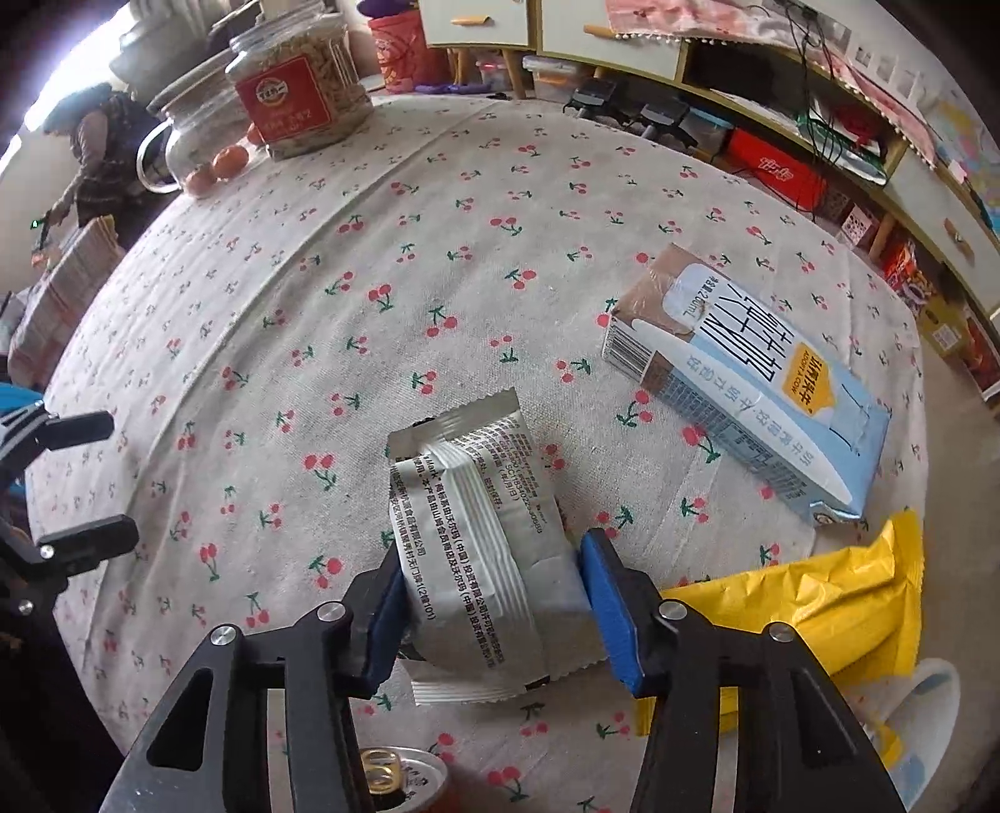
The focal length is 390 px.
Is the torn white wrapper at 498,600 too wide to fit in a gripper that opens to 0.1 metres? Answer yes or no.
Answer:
no
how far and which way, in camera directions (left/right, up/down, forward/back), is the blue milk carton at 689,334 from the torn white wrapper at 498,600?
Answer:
right: 0.061 metres, up: 0.075 metres, forward: 0.017 metres
